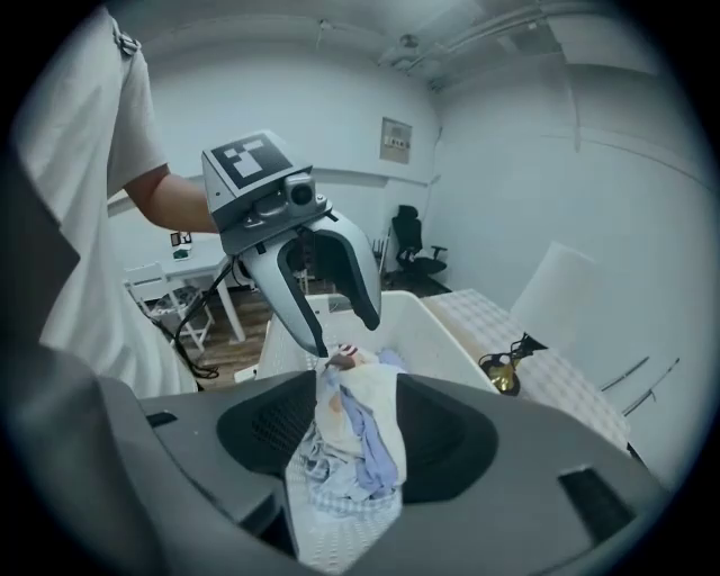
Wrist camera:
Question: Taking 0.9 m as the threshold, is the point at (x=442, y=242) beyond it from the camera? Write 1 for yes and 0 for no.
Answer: 1

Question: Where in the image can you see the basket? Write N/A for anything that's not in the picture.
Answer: (x=426, y=318)

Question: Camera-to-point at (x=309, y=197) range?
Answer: It's 0.14 m away.

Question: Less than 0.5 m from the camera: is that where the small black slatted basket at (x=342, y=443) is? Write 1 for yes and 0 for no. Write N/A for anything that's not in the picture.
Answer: N/A

